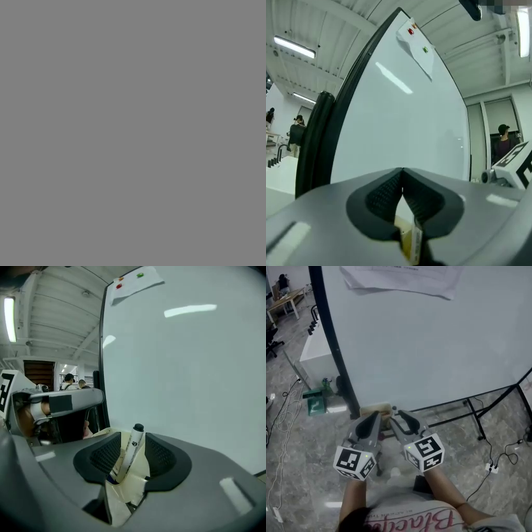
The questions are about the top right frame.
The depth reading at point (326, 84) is 2.431 meters.
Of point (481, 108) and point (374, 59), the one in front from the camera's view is point (374, 59).
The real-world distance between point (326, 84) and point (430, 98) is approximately 3.526 meters.
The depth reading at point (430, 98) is 0.290 meters.
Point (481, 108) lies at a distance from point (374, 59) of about 2.640 meters.
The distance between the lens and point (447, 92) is 0.448 meters.
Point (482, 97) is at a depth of 1.788 meters.
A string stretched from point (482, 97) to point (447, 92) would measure 2.321 meters.
